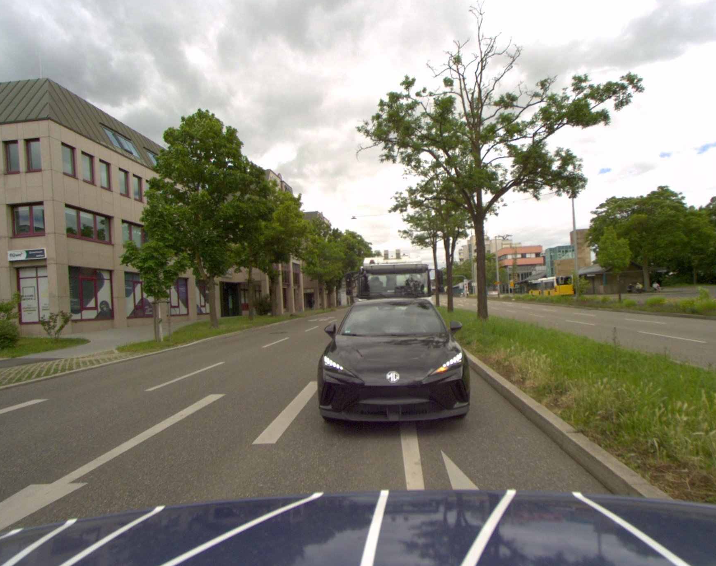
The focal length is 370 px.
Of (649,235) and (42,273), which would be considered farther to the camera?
(649,235)

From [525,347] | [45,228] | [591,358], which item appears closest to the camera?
[591,358]

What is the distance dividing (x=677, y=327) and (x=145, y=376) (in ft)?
62.0

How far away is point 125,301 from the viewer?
2477 centimetres

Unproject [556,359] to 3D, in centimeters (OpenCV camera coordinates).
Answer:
(362, 140, 646)

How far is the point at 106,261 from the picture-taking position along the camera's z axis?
23635 millimetres

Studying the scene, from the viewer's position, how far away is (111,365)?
11028 mm

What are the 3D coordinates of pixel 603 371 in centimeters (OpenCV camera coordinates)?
(420, 151, 598)

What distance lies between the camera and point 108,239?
24161mm

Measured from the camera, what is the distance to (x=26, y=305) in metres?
21.1

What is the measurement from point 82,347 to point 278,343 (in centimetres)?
851

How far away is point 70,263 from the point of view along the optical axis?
21.4m

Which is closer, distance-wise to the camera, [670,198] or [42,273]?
[42,273]

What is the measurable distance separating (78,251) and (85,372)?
15.1 metres

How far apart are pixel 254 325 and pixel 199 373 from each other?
1370 cm

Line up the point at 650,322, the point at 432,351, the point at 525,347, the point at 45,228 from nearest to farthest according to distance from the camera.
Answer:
the point at 432,351 → the point at 525,347 → the point at 650,322 → the point at 45,228

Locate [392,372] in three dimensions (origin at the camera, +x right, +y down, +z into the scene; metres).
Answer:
(0.41, 1.01, 4.14)

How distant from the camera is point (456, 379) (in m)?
4.12

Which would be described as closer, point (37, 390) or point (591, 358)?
point (591, 358)

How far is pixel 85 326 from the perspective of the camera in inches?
872

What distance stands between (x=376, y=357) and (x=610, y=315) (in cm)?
2226

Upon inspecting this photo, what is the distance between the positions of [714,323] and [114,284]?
105 ft

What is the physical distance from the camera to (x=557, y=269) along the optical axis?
222 ft
